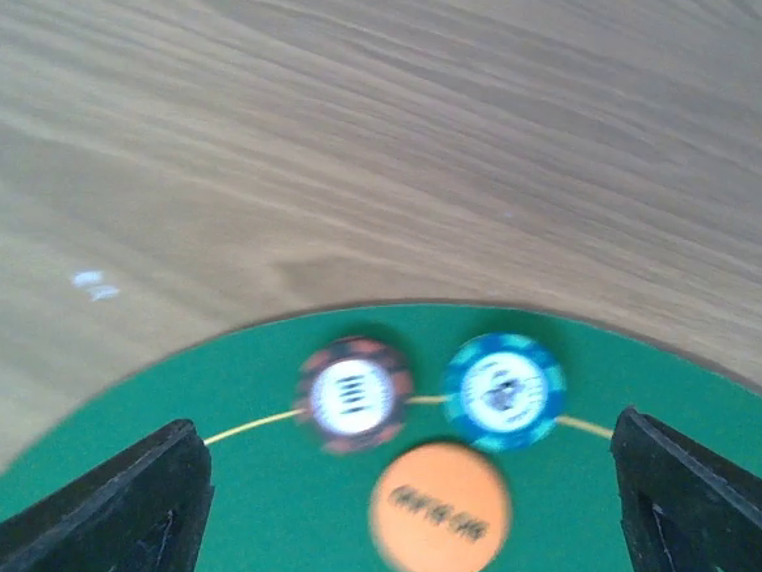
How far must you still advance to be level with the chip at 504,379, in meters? 0.072
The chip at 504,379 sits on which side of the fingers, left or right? right
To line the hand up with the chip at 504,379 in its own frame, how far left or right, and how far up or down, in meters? right: 0.033, then down: 0.042
